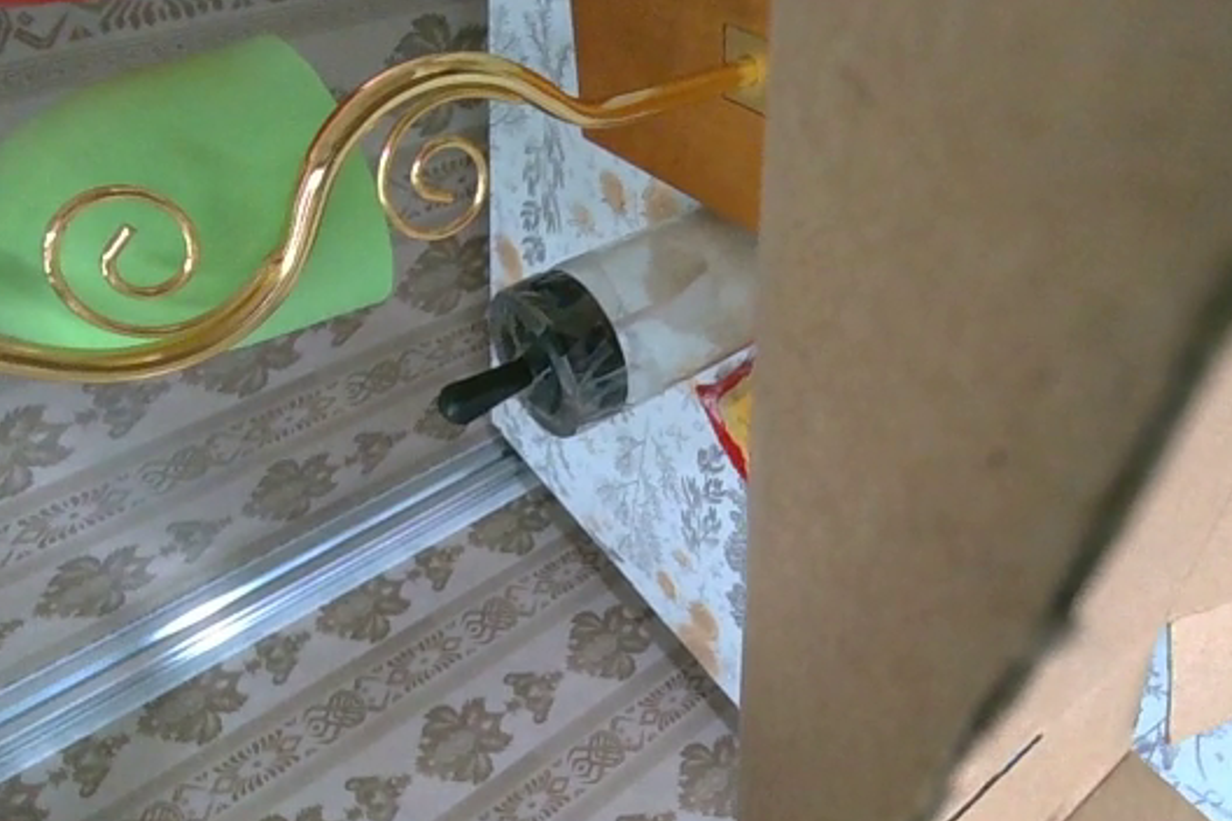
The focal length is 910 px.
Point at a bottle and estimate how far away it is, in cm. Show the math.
Location: (626, 320)
Edge pixels: (568, 262), (633, 405)
Span in pixels = √((633 - 568)² + (405 - 262)²) = 157 px
Physical span ≈ 6.0 cm
Depth = focal length · physical span / span in pixels = 910 · 6.0 / 157 = 34.8 cm
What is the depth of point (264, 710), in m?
0.664
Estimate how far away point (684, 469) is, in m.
0.540
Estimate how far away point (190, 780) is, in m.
0.629
